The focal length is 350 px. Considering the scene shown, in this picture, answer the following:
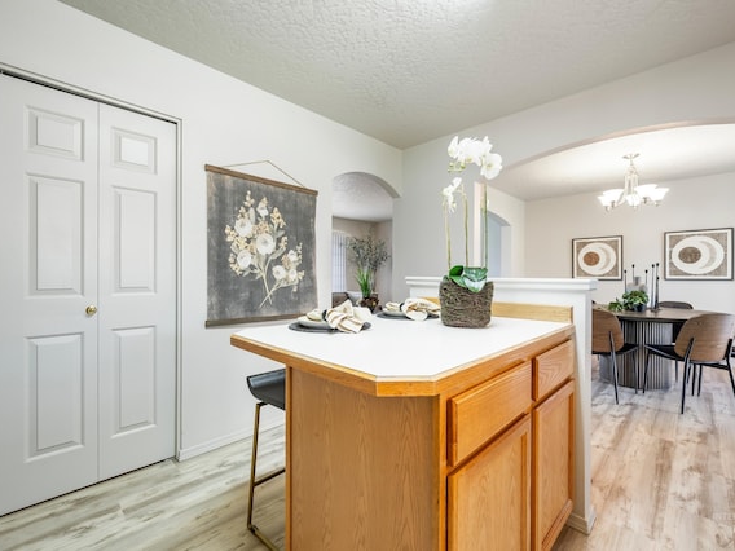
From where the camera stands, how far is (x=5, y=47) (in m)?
1.58

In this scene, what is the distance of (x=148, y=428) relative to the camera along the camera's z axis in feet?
6.58

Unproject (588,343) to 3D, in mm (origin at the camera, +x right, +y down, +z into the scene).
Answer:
(923, 283, 1426)

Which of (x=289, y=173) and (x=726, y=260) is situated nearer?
(x=289, y=173)

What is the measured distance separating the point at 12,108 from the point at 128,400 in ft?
4.97

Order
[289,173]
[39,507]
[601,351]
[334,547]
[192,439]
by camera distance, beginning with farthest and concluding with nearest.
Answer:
[601,351]
[289,173]
[192,439]
[39,507]
[334,547]

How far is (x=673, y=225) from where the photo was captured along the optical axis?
15.0ft

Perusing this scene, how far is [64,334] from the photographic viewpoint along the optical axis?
5.74 feet

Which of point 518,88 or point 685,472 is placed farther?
point 518,88

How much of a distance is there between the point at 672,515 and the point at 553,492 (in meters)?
0.83

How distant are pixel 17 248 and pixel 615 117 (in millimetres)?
3489

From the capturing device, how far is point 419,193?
3480mm

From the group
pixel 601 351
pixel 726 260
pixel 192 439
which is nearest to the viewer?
pixel 192 439

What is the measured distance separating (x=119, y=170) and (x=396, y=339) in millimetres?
1837

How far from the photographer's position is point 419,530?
0.78m

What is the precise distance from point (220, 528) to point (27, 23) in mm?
2437

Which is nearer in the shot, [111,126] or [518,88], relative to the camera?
[111,126]

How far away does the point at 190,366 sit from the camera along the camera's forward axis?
215cm

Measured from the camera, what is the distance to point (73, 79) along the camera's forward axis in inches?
68.4

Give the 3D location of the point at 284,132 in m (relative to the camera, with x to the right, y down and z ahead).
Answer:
(-0.62, -1.07, 2.61)

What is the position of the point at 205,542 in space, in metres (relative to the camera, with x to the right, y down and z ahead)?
(-0.66, 1.09, 1.43)

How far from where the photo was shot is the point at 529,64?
2138 millimetres

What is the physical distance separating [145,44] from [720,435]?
439cm
